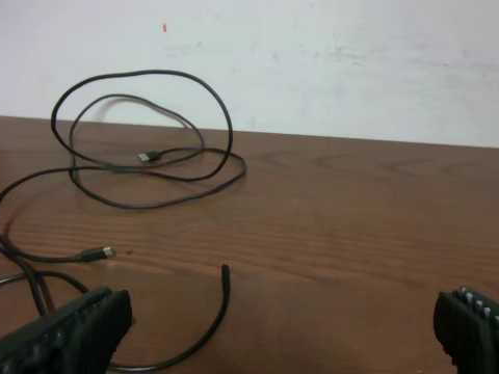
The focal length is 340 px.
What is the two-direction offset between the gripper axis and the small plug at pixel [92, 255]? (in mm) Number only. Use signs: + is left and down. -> +185, +128
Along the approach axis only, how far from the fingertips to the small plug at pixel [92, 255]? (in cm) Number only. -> 18.9
